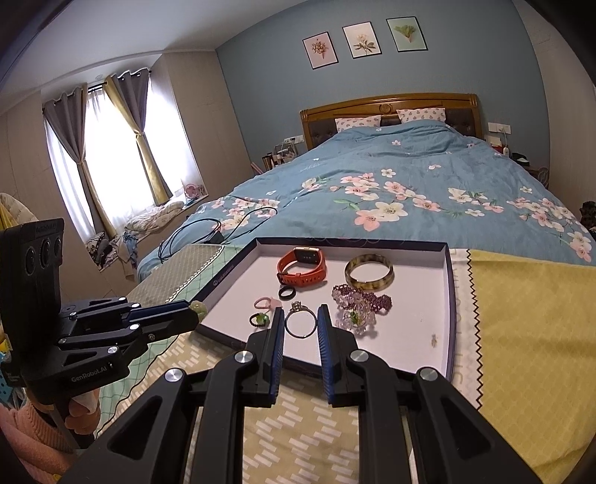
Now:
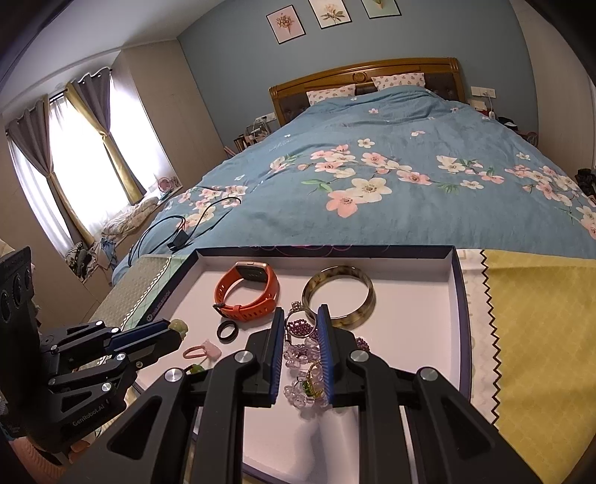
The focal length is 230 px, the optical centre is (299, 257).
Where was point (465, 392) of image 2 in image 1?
[453, 317]
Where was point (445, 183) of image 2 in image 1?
[452, 210]
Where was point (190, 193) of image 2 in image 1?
[224, 201]
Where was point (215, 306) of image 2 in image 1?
[278, 274]
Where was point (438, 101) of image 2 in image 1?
[456, 137]
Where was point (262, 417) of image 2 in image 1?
[317, 345]
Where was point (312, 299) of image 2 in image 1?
[351, 274]
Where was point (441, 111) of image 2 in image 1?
[458, 146]
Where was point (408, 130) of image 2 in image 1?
[426, 162]
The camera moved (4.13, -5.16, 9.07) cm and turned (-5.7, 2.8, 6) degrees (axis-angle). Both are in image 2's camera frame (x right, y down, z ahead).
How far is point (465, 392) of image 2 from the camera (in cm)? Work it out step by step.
Match in image 1: (453, 317)
Lens distortion: too large to triangulate
Depth ≈ 8.3 cm
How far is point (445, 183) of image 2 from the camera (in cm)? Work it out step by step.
Match in image 1: (452, 210)
Lens distortion: too large to triangulate
Depth ≈ 42.6 cm
